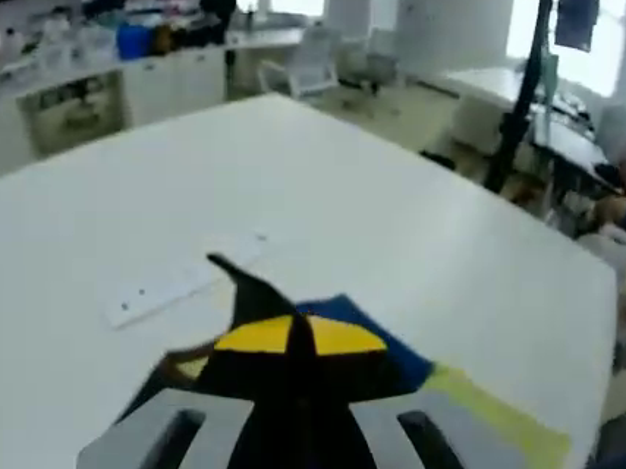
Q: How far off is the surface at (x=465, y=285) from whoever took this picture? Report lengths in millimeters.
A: 432 mm
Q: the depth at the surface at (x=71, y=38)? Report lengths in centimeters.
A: 123.5 cm
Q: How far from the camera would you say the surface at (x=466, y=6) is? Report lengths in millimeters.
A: 3197 mm
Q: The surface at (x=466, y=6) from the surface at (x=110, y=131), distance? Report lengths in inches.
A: 194.0 in
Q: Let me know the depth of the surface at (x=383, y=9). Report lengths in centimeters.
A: 329.1 cm
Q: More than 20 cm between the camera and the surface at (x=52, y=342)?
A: Yep
